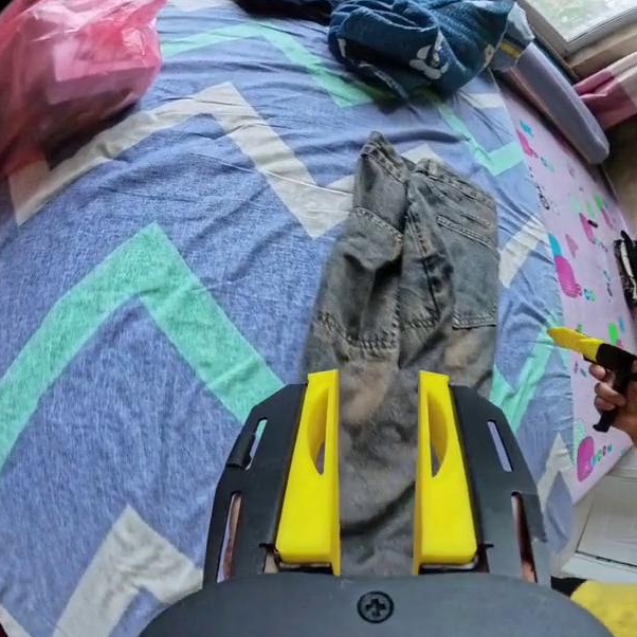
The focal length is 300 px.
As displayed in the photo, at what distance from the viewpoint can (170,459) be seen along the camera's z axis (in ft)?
0.770

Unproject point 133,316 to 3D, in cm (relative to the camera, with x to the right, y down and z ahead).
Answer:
(-17.4, -0.8, 26.1)

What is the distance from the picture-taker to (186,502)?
0.226 meters

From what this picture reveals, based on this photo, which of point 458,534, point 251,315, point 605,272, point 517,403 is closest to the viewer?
point 458,534

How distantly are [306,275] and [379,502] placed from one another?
0.258m

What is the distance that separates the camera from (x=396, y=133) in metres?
0.452

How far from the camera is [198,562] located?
20.8cm

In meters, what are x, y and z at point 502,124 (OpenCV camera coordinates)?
(0.459, -0.573, 0.645)

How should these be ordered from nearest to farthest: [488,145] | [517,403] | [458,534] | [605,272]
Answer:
[458,534], [517,403], [488,145], [605,272]

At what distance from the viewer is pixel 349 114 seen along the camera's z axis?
0.426 meters

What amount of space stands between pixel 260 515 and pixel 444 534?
4.7 cm

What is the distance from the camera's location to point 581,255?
2.512 ft

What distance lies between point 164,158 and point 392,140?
33.6 centimetres

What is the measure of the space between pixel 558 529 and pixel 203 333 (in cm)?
72.3

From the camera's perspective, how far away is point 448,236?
38.3 centimetres

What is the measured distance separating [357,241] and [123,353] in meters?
0.256

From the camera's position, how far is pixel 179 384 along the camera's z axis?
0.846 ft

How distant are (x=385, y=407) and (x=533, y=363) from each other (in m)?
0.342

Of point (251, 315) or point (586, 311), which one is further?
point (586, 311)

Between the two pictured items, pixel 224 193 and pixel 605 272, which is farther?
pixel 605 272

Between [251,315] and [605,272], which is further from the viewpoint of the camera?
[605,272]

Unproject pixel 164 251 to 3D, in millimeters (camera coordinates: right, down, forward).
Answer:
(-155, -71, 287)

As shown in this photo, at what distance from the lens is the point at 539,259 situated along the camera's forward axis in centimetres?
53.3
